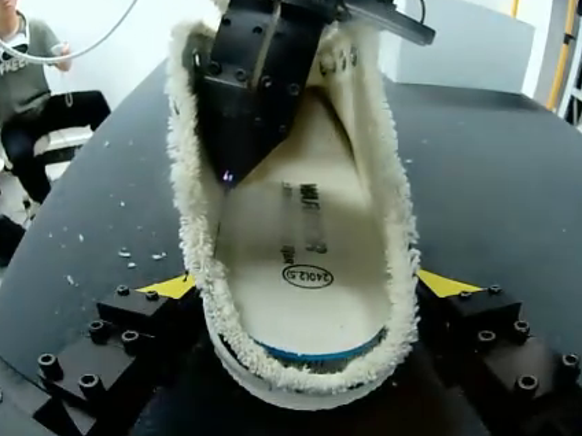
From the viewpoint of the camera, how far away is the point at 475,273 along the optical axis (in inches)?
5.06

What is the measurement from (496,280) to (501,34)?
42.8 cm

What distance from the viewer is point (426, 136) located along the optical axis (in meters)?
0.238

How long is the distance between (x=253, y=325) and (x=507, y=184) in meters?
0.214

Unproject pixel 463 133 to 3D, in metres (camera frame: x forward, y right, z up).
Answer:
(0.245, 0.173, 0.080)

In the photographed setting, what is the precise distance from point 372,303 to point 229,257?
55mm

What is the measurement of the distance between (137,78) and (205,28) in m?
1.665

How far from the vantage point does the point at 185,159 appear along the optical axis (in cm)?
9.3

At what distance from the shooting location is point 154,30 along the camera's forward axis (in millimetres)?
1185

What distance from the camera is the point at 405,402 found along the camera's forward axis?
0.291ft

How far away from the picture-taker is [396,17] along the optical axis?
0.097 m

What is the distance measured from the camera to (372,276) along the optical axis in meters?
0.101

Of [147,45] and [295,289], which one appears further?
[147,45]

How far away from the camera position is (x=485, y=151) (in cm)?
21.9

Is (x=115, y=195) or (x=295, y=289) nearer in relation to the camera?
(x=295, y=289)

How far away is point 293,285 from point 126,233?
10.9 cm

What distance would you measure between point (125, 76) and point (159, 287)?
175.0cm

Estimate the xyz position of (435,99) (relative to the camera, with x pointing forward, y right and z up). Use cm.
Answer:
(31.2, 18.3, 14.6)

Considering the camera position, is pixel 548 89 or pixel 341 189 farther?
pixel 548 89

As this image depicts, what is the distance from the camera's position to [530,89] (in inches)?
56.08

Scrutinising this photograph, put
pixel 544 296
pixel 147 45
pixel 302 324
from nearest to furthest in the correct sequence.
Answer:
pixel 302 324 < pixel 544 296 < pixel 147 45

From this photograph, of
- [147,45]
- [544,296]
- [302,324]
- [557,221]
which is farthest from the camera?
[147,45]

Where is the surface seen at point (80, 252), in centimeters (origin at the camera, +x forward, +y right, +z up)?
(13.6, -12.3, -2.5)
